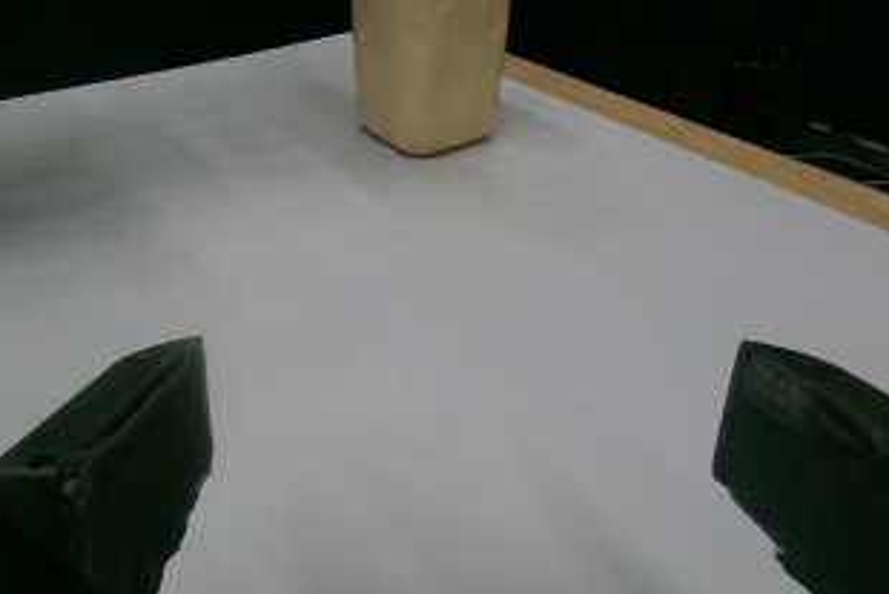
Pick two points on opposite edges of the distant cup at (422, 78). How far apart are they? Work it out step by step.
Physical size ≈ 9.6 cm
Opposite edges: (357, 78), (500, 78)
Size in the image = 500 - 357 = 143 px
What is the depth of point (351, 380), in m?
0.268
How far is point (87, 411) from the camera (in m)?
0.071
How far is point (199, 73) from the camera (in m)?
0.563
